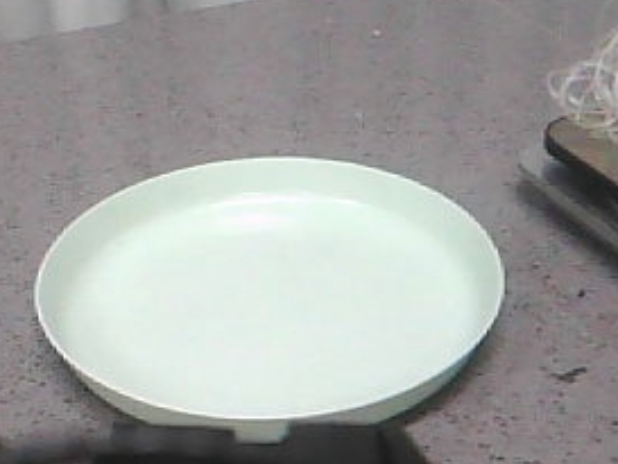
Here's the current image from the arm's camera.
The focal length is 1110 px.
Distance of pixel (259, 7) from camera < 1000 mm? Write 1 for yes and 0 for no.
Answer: 1
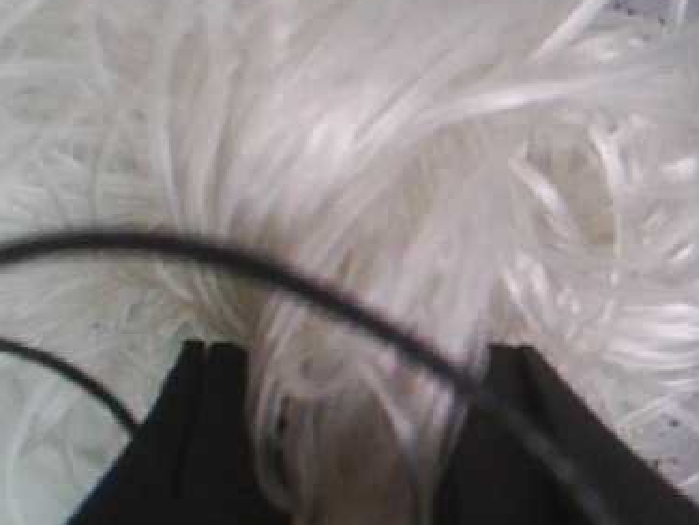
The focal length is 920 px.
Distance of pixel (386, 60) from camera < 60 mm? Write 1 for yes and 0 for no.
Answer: 0
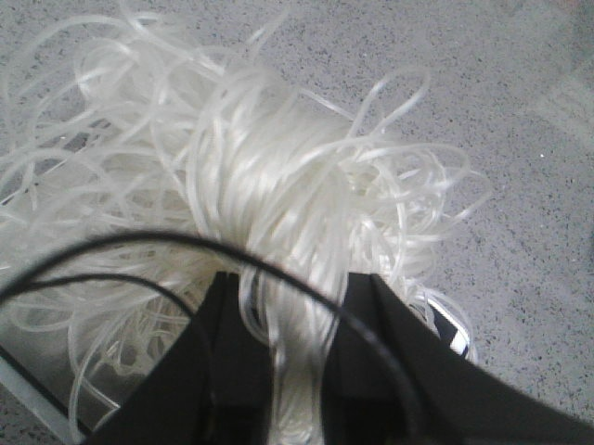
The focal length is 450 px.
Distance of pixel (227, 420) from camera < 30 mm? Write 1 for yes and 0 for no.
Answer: 0
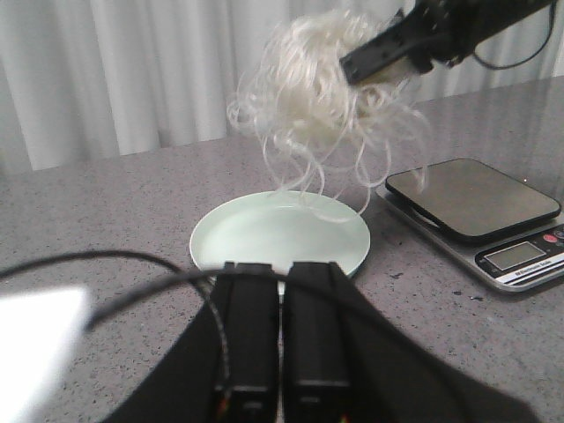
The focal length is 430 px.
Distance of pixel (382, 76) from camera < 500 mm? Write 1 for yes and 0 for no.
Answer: 1
